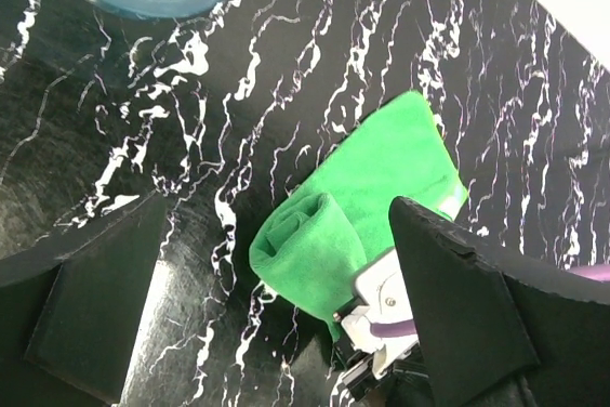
**Question:** Tell me the sideways distance I'd have to cover to line up with the green cloth at (x=330, y=228). Answer in a sentence.
**Answer:** To be in line with the green cloth at (x=330, y=228), the fingertips should slide 4.1 cm right.

**Question:** How much reach is still needed along the approach axis to get level with the green cloth at (x=330, y=228)? Answer in a sentence.
**Answer:** The fingertips would draw even with the green cloth at (x=330, y=228) after a forward move of 9.6 cm.

